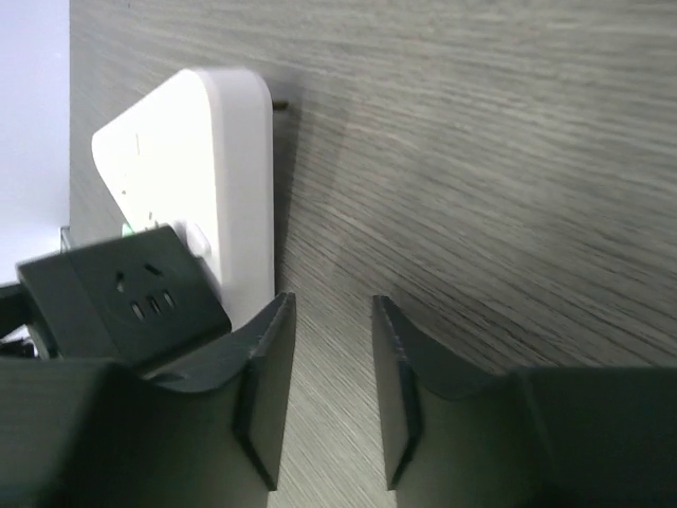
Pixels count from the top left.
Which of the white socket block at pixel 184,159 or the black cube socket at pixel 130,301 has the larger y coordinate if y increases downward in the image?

The black cube socket

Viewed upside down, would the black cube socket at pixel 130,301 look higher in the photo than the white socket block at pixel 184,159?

Yes

